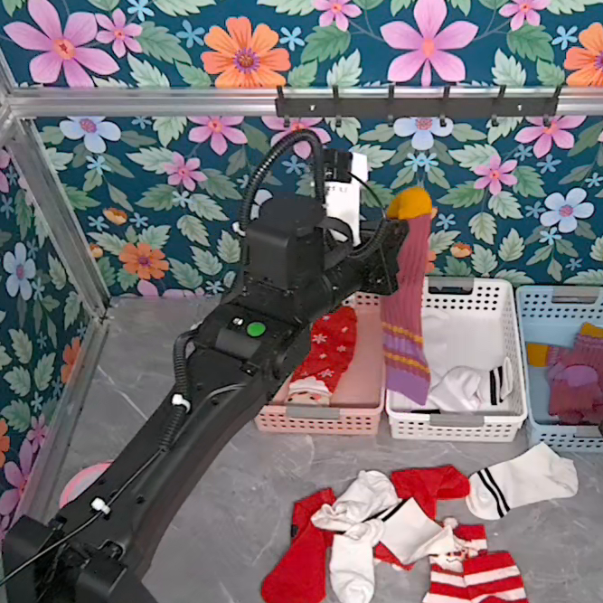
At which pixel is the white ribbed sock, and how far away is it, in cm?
(369, 515), 92.2 cm
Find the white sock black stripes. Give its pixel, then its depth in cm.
(500, 378), 107.7 cm
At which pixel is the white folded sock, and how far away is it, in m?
(540, 474), 0.991 m
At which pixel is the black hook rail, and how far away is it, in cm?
(444, 106), 93.1 cm
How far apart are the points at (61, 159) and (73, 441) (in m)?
0.443
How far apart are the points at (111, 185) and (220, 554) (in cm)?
61.1
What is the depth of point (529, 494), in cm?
97.3
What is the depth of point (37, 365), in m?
1.085
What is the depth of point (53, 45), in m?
0.901
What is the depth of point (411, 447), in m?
1.025
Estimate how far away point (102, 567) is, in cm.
43.2
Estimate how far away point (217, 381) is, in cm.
53.2
